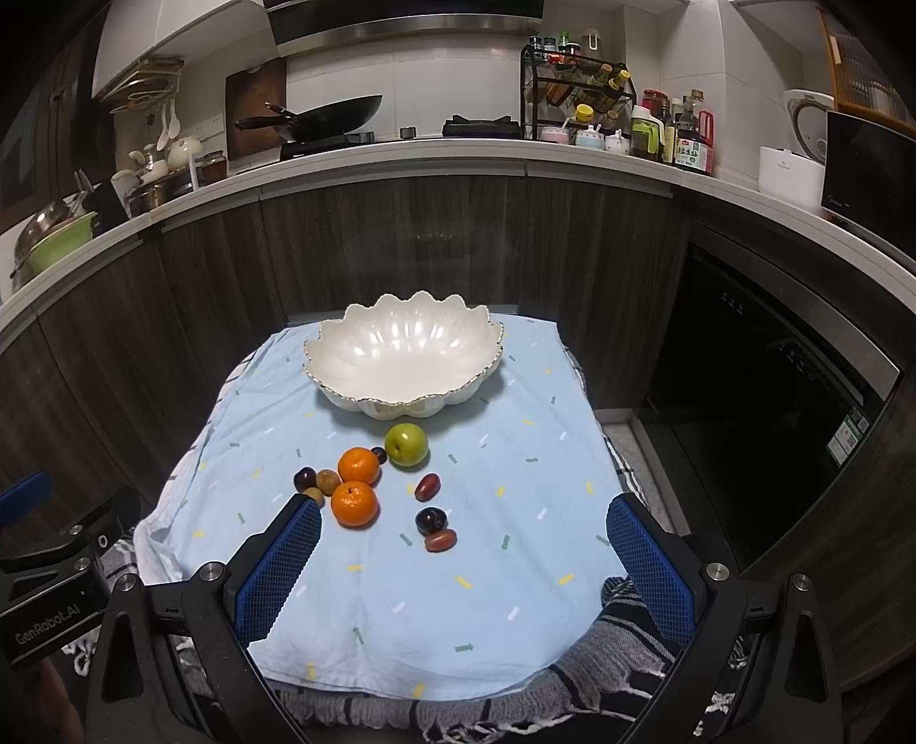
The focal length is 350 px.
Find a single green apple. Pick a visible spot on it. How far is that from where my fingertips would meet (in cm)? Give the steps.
Where the fingertips would meet: at (466, 491), depth ≈ 12.9 cm
Single green apple: at (405, 445), depth ≈ 37.1 cm
Ahead = object depth - fingertip depth = 37.1 - 12.9 = 24.2 cm
Right of the fingertips ≈ -6.3 cm
Down from the fingertips ≈ 1.8 cm
Straight-line distance = sqrt(ahead^2 + right^2 + down^2) = sqrt(24.2^2 + (-6.3)^2 + 1.8^2) = 25.1 cm
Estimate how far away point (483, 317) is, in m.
0.537
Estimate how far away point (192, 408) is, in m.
0.872
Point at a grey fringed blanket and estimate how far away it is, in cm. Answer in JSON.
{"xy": [573, 687], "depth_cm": 16.5}
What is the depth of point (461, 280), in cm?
77.9
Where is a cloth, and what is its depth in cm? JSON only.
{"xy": [401, 596], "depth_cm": 27.0}
